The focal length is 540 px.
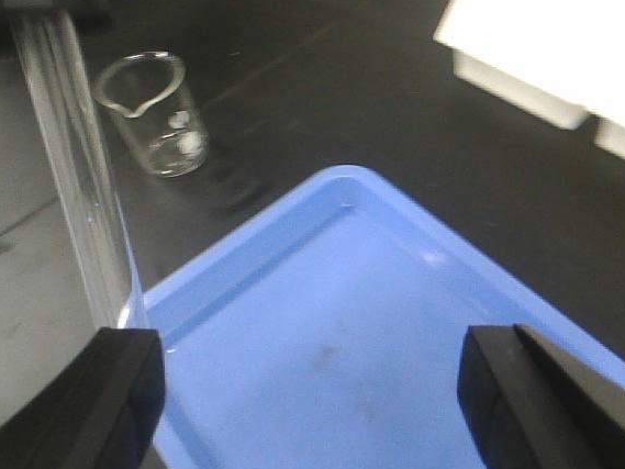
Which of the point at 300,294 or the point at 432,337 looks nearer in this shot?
the point at 432,337

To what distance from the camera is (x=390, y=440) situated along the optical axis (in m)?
0.37

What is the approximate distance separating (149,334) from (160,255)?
388 mm

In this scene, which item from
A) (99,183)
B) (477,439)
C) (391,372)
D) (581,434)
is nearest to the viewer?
(581,434)

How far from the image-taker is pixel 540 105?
1.711 ft

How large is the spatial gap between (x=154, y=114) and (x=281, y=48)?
9.34 inches

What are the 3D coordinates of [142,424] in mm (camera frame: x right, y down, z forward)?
(-32, 35, 102)

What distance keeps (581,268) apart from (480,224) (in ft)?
0.27

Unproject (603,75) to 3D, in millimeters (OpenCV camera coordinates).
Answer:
(244, -134, 456)

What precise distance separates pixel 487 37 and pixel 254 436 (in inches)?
16.63

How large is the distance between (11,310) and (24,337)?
34 mm

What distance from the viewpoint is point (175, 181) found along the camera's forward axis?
0.54 metres

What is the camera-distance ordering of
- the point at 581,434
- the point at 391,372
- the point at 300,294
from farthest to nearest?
the point at 300,294
the point at 391,372
the point at 581,434

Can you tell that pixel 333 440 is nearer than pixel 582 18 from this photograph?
Yes

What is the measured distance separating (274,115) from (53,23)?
1.424ft

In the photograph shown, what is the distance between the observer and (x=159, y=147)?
508 mm

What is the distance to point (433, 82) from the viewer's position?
1.915 feet

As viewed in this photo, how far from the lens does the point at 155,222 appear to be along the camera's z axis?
0.51 metres

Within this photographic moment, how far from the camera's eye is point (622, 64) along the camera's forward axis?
449 millimetres

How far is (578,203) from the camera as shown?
46.6cm

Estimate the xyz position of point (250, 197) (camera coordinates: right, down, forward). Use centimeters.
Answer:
(-5.8, -3.6, 51.6)

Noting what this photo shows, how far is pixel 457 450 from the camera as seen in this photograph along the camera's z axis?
35.9 centimetres

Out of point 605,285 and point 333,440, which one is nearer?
point 333,440
